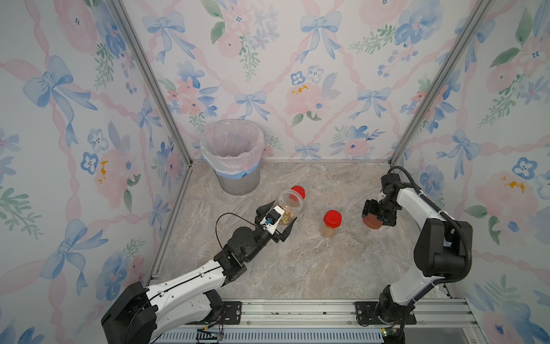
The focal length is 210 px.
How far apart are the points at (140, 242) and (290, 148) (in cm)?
83.2
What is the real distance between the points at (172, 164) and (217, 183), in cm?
25.4
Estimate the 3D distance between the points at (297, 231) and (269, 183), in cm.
30.2
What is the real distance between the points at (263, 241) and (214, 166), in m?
0.426
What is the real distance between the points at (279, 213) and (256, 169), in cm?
38.5
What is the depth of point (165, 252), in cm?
91.8
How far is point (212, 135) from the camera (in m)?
0.960
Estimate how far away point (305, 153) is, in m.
1.237
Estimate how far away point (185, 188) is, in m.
1.138
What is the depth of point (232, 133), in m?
1.028
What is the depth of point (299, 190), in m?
0.947
